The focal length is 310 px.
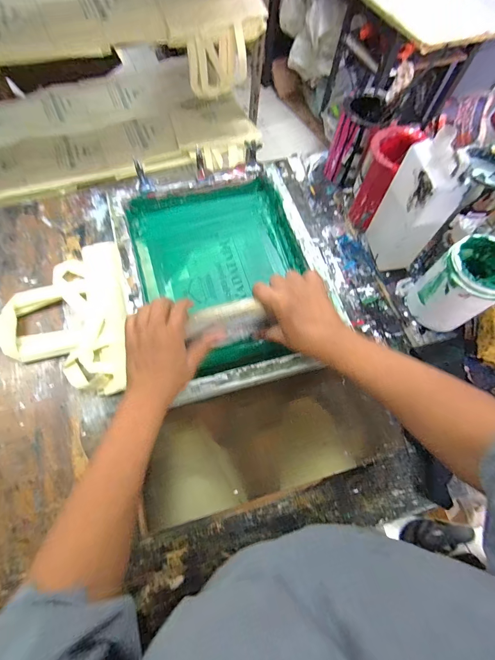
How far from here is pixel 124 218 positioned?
0.605 meters

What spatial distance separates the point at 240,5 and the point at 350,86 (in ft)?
3.874

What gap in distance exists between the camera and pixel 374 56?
1.410m

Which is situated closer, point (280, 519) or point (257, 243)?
point (280, 519)

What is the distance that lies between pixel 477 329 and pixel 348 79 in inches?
76.27

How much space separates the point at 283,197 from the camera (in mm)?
640

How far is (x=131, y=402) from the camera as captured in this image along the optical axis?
0.362 metres

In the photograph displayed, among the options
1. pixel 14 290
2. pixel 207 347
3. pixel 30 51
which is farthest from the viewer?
pixel 30 51

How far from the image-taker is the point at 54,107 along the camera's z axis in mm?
1315

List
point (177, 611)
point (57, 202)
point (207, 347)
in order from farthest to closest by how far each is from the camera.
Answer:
1. point (57, 202)
2. point (207, 347)
3. point (177, 611)

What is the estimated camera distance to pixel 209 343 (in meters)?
0.433

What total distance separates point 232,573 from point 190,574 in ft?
0.343

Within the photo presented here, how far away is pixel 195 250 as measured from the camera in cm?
63.5

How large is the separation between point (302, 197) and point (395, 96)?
0.240 m

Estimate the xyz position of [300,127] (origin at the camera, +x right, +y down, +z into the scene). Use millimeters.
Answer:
(369, -1406, 2176)

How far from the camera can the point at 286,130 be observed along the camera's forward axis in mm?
2135

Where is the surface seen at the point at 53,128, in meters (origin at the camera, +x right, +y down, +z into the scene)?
(-0.771, -0.801, 1.238)

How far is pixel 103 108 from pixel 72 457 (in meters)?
1.464

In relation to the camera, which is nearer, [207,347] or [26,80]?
[207,347]

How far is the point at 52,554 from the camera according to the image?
0.911 ft

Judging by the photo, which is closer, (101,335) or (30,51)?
(101,335)

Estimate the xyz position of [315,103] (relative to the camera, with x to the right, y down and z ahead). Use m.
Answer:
(0.431, -1.447, 2.003)

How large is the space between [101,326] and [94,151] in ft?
3.279
